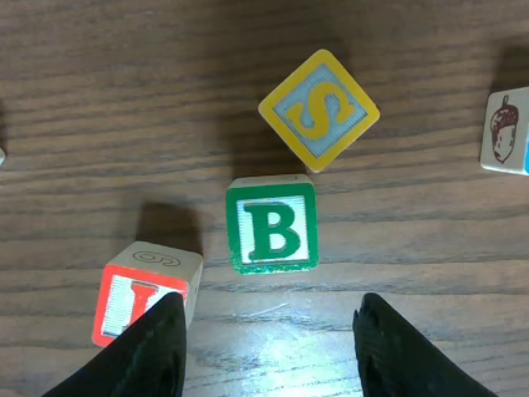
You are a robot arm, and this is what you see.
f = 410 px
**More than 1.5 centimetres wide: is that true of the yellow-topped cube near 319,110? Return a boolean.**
True

